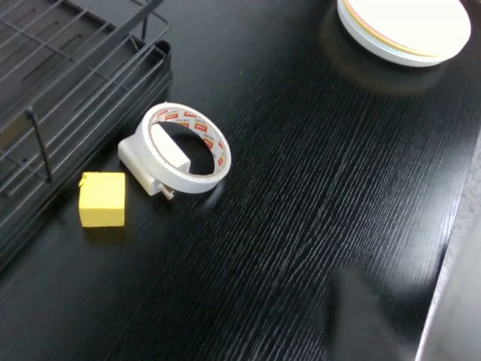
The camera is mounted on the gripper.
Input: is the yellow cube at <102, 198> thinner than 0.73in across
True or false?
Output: False.
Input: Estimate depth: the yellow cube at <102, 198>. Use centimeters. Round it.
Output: 39cm.
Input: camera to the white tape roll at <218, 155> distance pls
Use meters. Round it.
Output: 0.46m.
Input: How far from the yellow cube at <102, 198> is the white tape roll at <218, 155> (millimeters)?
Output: 126mm.
